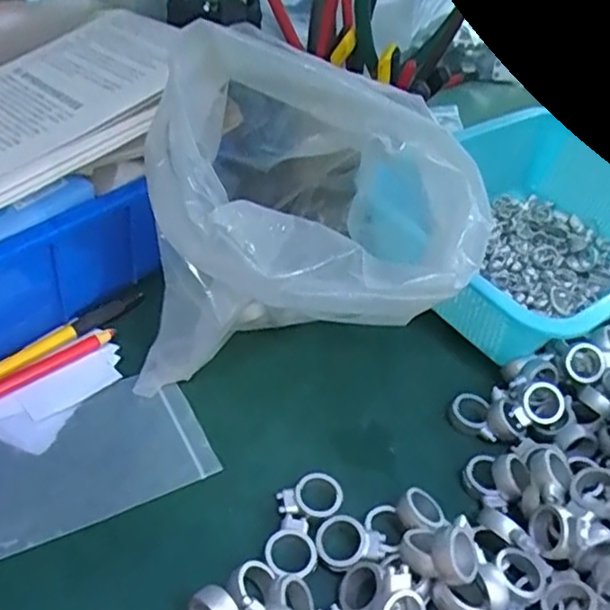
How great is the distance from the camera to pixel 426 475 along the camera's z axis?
36.1 centimetres

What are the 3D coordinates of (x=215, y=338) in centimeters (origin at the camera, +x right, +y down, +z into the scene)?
(-5.1, 1.9, 35.5)

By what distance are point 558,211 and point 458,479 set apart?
301mm

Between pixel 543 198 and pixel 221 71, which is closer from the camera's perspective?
pixel 221 71

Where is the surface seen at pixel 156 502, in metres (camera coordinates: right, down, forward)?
(-0.077, 0.103, 0.327)

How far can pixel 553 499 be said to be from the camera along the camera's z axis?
329 millimetres

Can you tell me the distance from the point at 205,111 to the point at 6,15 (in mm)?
197

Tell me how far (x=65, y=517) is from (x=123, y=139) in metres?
0.20

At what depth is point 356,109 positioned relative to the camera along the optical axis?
12.79 inches

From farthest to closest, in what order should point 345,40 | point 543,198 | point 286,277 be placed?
point 543,198
point 345,40
point 286,277

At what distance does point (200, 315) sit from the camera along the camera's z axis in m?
0.36

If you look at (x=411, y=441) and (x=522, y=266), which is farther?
(x=522, y=266)

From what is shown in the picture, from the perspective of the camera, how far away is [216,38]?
0.31 metres

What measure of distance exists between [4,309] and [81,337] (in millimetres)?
51

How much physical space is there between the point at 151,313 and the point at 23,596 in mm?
175

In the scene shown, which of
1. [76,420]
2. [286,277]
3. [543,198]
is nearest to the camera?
[286,277]

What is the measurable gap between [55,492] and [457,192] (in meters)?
0.25

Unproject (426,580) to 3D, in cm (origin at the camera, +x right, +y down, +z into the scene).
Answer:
(5.9, 13.3, 30.0)

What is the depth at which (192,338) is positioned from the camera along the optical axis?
36.6cm

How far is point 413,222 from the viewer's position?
35.2 centimetres

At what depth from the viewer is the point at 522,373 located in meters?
0.40

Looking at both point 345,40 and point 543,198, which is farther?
point 543,198

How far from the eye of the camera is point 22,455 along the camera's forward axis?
1.095ft
